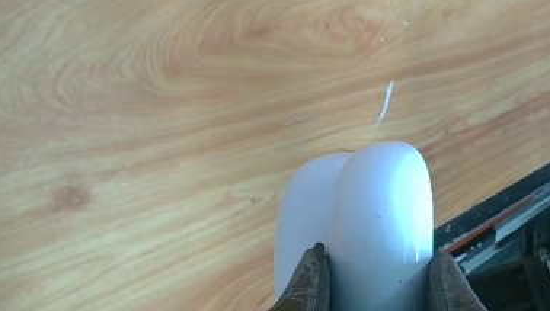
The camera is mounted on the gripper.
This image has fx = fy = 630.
distance from camera to the surface at (539, 265) in m? Round it. -> 0.31
Please tell me the depth of the surface at (485, 69) as seen from the camera. I need it in m. Round it. -> 0.49
Report the depth value at the surface at (284, 179). I need it in m. Round it. -> 0.38
Looking at this photo, what's the depth of the surface at (200, 231) in m? Round it. -> 0.35
Estimate how far from the lens the surface at (112, 90) is. I need it in m. Round it. -> 0.31
How far into the scene is the surface at (179, 220), counting from the camera in m? Round it. -> 0.34
How much distance separates the camera from the surface at (60, 156) in m? Round it. -> 0.29
Quick check: how far is the surface at (485, 69) from the surface at (60, 156) in m? Round it. -> 0.33
